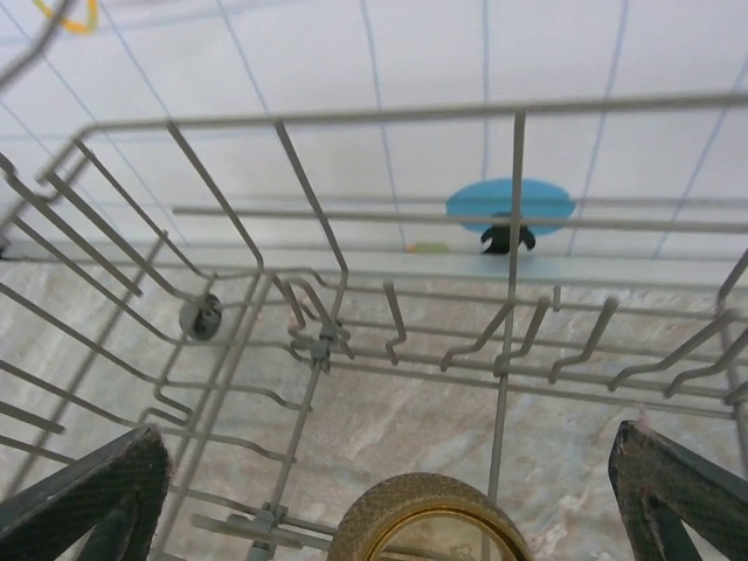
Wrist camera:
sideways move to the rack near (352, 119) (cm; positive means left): 2.2
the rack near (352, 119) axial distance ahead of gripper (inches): 9.3
